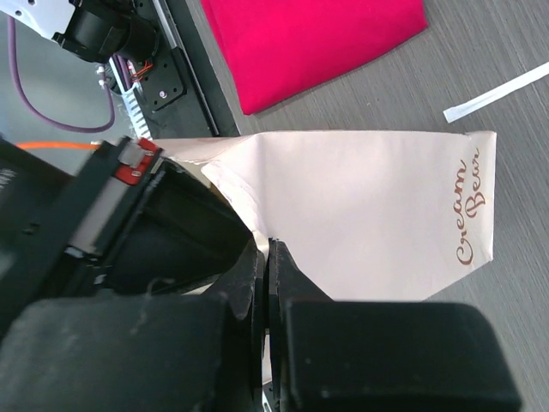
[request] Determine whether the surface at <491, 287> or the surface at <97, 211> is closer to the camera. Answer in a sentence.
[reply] The nearer one is the surface at <97, 211>.
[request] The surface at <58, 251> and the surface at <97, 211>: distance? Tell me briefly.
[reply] roughly 19 mm
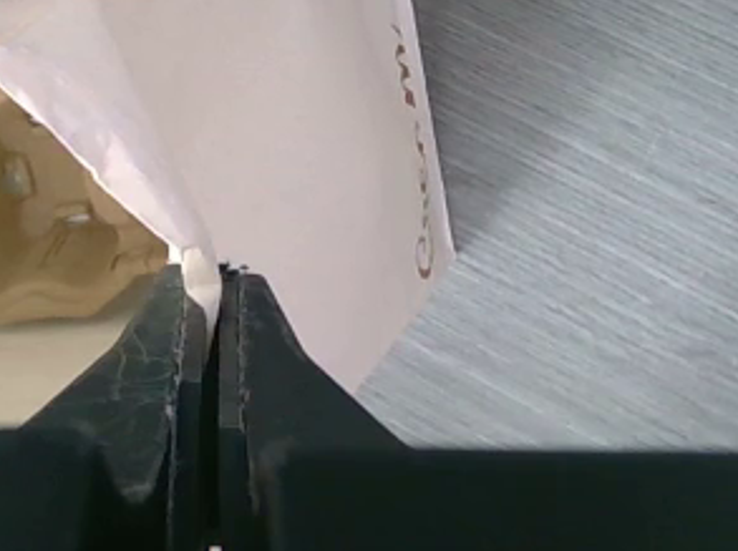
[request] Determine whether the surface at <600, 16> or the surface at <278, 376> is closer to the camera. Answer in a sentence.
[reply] The nearer one is the surface at <278, 376>.
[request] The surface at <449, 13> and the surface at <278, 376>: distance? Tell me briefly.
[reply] roughly 271 mm
